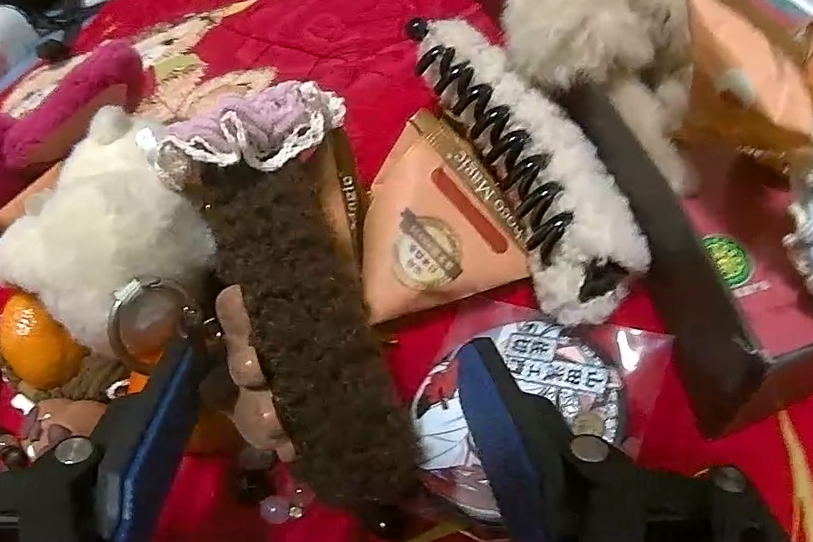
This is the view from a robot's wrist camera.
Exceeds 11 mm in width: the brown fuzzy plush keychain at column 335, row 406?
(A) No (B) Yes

B

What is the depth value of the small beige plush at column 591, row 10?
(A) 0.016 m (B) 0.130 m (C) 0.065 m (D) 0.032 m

B

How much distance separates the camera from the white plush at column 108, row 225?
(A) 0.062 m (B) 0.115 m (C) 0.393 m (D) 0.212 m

B

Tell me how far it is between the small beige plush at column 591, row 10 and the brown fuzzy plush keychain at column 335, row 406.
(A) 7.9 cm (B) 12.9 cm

B

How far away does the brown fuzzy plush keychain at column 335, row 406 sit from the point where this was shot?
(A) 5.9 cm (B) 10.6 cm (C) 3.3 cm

B

